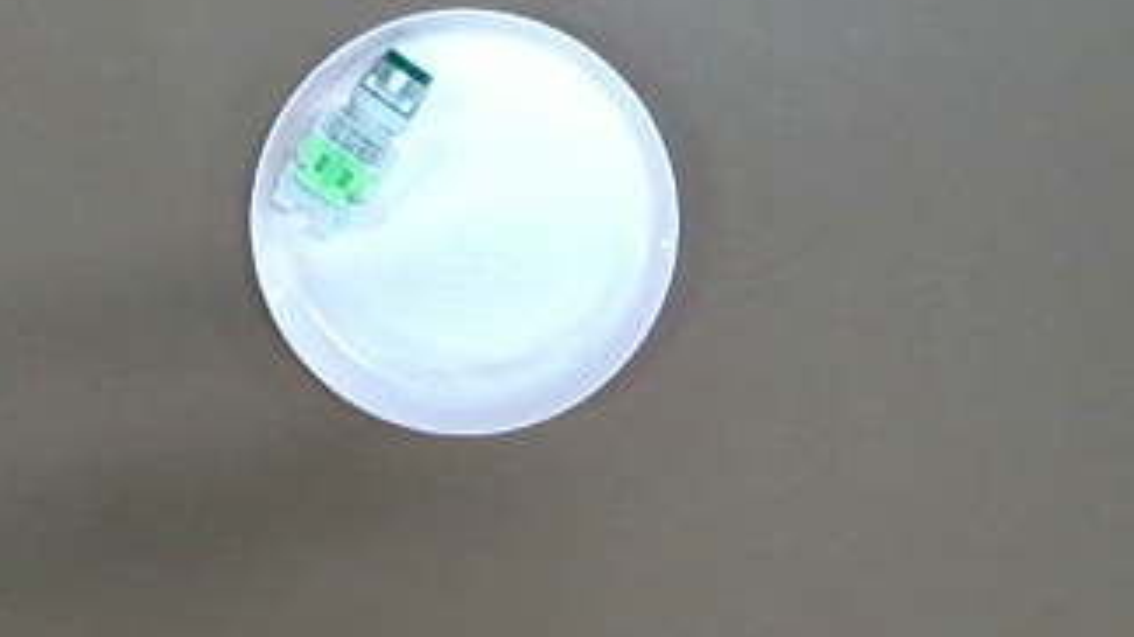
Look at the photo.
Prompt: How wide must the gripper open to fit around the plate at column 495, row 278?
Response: About 185 millimetres.

